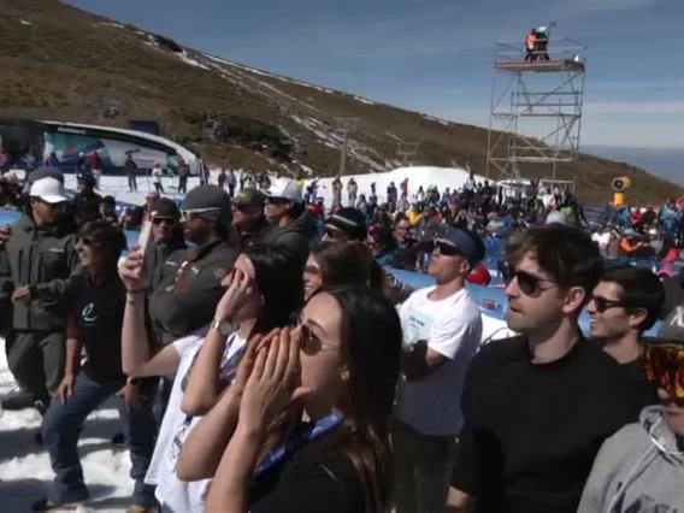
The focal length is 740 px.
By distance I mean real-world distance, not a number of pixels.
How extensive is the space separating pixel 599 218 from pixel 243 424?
30.2 metres

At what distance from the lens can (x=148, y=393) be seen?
4.30 m

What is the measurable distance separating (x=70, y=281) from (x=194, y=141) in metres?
53.8

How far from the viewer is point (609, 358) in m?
2.50

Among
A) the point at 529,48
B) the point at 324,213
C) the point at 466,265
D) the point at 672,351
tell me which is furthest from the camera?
the point at 529,48

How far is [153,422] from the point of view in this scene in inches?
177

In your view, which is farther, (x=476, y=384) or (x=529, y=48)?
(x=529, y=48)

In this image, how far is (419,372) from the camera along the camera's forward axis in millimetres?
3616

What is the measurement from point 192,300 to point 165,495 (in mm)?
1023

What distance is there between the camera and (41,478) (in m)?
5.04

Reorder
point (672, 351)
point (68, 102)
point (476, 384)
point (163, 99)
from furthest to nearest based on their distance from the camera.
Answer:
point (163, 99)
point (68, 102)
point (476, 384)
point (672, 351)

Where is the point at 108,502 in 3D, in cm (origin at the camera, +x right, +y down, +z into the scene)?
(-146, 154, 471)

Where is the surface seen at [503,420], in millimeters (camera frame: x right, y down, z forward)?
(553, 562, 2501)

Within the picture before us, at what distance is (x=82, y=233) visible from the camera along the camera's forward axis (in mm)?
4538

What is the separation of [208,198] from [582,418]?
104 inches

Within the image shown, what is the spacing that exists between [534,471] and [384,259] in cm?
918

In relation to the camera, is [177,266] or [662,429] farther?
[177,266]

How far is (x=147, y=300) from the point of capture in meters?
4.11

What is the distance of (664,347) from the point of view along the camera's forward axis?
1877 millimetres

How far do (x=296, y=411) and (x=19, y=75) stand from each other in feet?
215

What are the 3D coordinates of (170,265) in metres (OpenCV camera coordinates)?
(-1.13, 0.06, 4.93)

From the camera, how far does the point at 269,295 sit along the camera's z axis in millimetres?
2771

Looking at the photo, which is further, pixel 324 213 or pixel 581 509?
pixel 324 213
